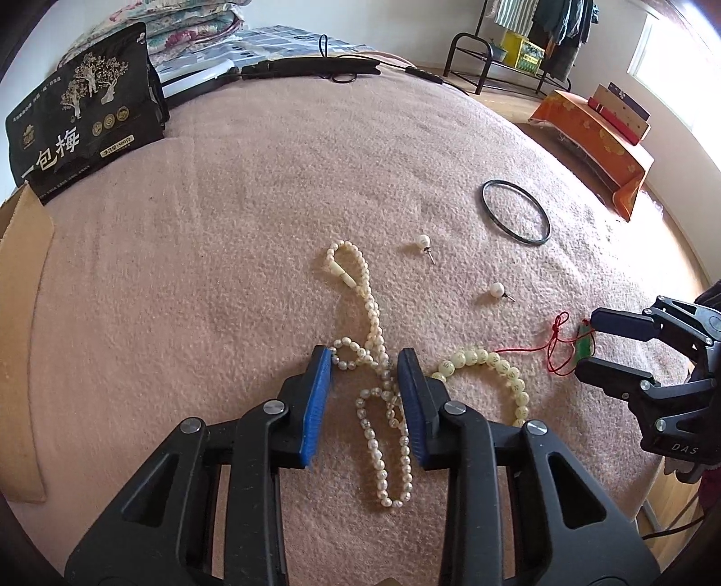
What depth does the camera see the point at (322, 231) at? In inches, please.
6.3 inches
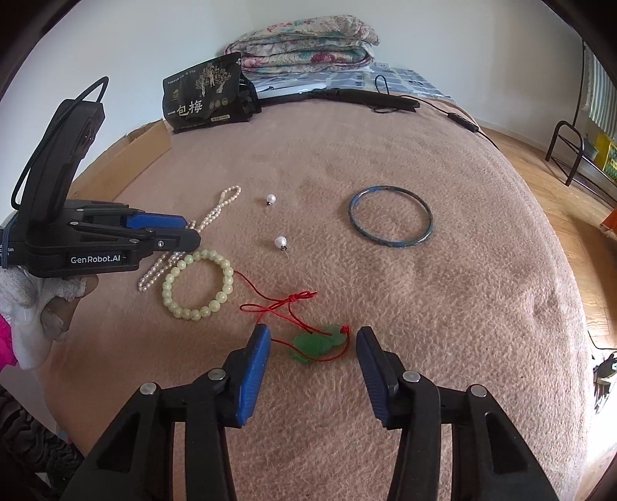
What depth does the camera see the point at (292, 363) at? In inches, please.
4.9 inches
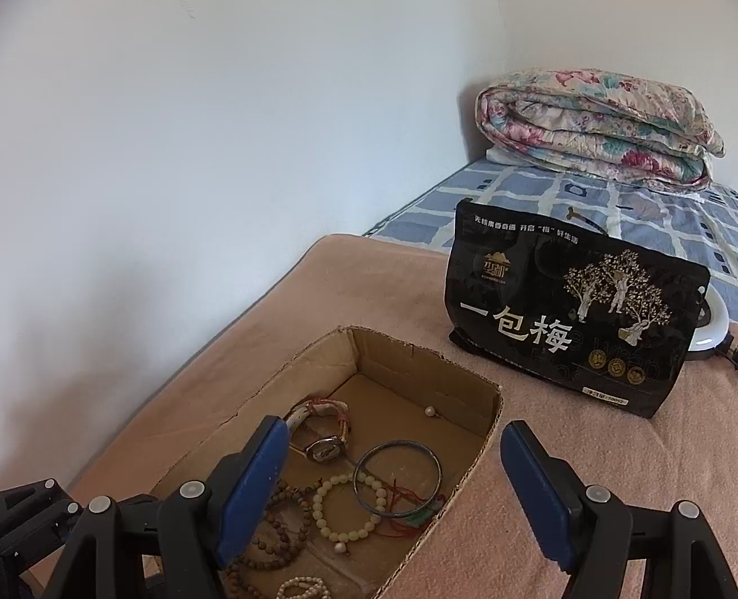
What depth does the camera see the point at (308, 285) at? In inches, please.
20.2 inches
